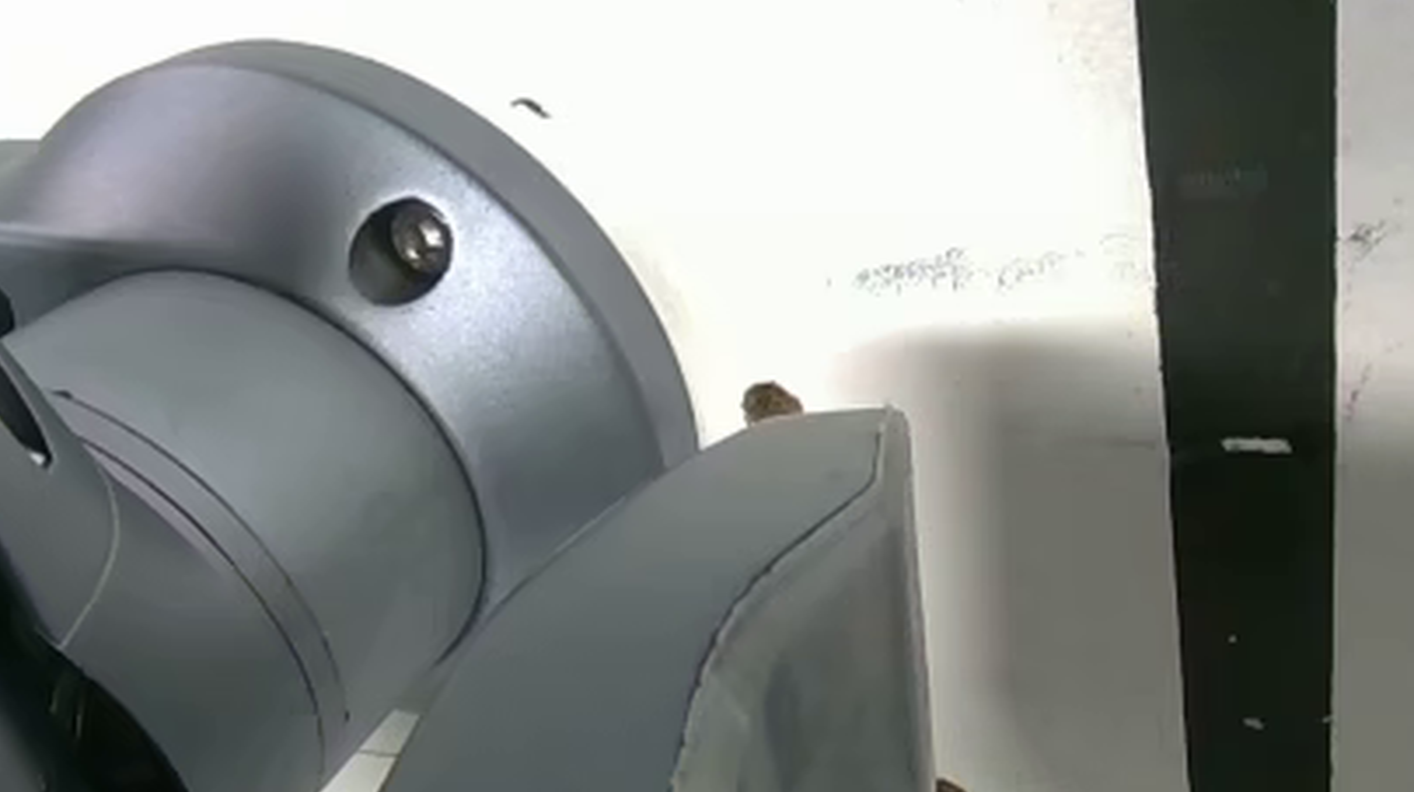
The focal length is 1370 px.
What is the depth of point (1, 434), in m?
0.122
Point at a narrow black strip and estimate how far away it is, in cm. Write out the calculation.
Location: (1241, 340)
Edge pixels: (1157, 283), (1335, 276)
Apparent size = √((1335 - 1157)² + (283 - 276)²) = 178 px
Physical size ≈ 2.0 cm
Depth = focal length · physical size / apparent size = 1370 · 2.0 / 178 = 15.4 cm
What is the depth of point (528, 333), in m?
0.173
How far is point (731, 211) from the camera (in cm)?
16.8
